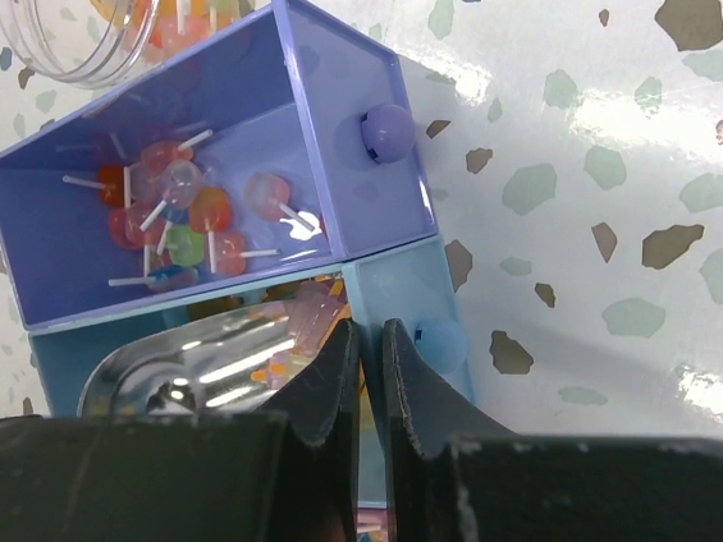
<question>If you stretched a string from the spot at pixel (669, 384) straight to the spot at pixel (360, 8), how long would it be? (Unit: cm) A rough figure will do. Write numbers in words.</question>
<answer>eighteen centimetres</answer>
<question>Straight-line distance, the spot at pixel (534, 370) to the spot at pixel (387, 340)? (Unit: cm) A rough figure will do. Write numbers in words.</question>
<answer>nine centimetres</answer>
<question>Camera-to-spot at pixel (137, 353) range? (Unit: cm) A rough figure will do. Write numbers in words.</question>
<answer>twenty-two centimetres</answer>
